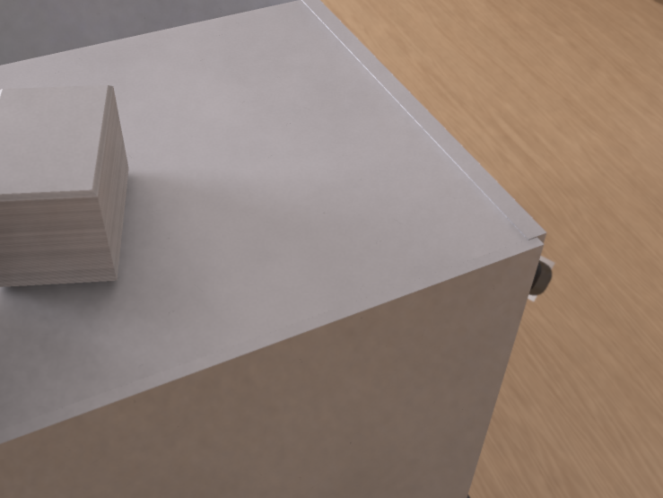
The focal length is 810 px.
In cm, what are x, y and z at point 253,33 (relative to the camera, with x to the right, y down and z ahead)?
(-3.2, -8.9, 33.7)

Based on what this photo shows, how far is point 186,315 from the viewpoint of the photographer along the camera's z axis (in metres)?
0.229

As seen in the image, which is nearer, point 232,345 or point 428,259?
point 232,345

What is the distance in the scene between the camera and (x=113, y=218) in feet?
0.773

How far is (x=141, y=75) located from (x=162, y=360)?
0.138 m

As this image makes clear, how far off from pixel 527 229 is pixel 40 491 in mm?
162

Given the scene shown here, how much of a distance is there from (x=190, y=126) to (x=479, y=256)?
11.4 cm

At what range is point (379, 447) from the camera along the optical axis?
294 millimetres

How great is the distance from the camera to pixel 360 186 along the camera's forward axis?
27.1cm

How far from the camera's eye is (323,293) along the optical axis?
23.6cm

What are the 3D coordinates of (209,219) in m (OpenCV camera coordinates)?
(-0.039, -0.009, 0.257)

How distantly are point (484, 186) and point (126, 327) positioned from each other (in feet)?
0.410

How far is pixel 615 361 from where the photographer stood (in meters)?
2.186

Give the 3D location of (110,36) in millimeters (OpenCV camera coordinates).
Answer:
(-107, -103, 396)

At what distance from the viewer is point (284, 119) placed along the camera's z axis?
29.6 centimetres

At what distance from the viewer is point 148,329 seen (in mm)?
225

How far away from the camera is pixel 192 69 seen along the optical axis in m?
0.317

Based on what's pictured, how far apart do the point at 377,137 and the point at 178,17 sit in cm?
14.4

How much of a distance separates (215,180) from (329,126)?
0.049m
